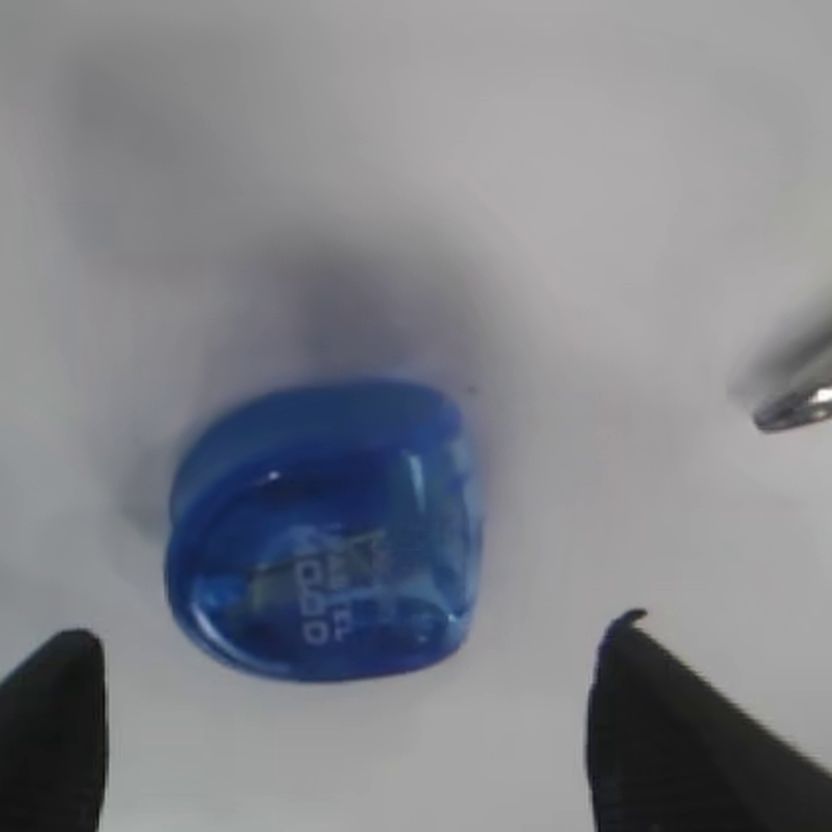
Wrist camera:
**Question:** Determine how far the end effector tips are from the blue pencil sharpener @ [331, 523]. Report lengths in cm.
**Answer:** 2.3 centimetres

